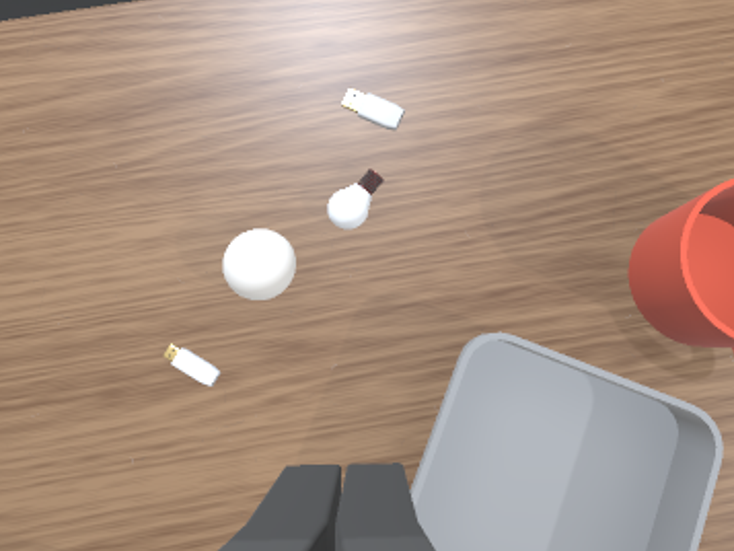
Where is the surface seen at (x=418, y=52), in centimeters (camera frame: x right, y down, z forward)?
(3.3, -14.2, 41.5)

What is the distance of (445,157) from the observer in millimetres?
408

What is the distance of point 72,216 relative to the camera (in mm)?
430

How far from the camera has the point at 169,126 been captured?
1.408 ft

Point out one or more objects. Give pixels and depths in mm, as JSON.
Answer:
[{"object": "bulb", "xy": [354, 202], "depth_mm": 389}, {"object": "bin", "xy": [568, 519], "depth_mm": 380}, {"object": "plug", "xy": [192, 364], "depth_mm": 408}, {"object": "ball", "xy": [260, 264], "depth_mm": 375}]

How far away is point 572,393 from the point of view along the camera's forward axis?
38.5 cm

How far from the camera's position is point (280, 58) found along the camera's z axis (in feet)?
1.395

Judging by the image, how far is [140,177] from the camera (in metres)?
0.428

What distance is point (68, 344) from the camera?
424mm

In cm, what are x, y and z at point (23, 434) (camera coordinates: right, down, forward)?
(-19.0, 8.5, 42.2)

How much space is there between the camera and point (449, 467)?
39.0 cm
